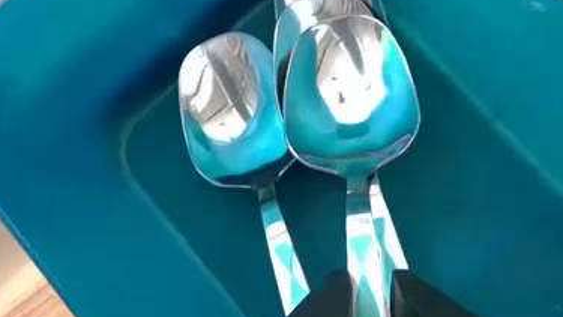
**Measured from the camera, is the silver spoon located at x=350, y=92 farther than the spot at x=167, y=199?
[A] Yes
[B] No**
B

